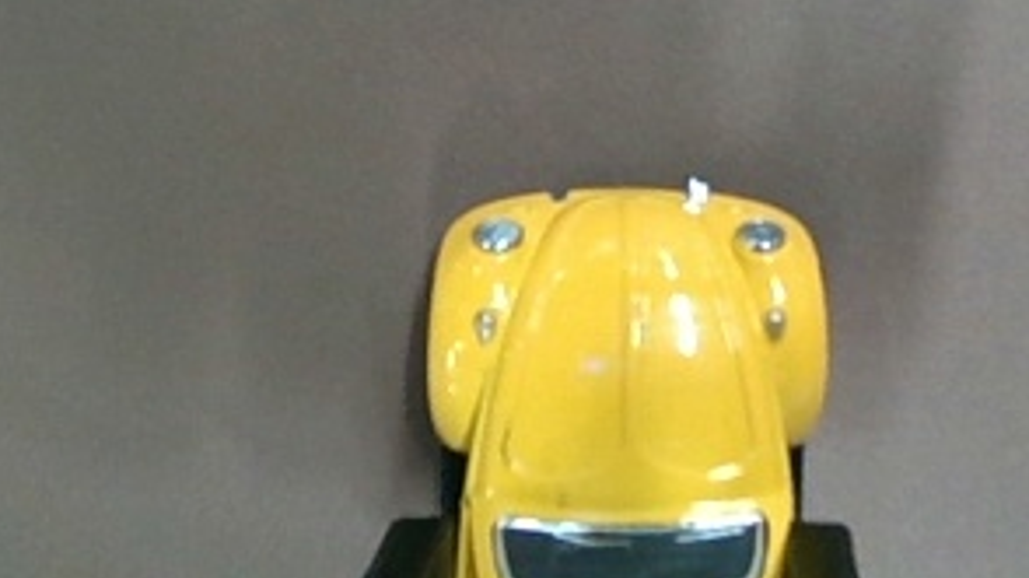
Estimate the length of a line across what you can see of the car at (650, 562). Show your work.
Real span: about 3.4 cm
Opposite edges: (456, 562), (782, 562)
Span in the image = 782 - 456 = 326 px
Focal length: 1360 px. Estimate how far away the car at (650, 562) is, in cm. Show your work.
Depth = focal length * real span / span in the image = 1360 * 3.4 / 326 = 14.2 cm
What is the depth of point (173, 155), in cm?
16.7
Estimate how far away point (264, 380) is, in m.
0.169
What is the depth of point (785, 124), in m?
0.172
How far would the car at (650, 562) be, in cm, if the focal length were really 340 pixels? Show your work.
Depth = focal length * real span / span in the image = 340 * 3.4 / 326 = 3.5 cm
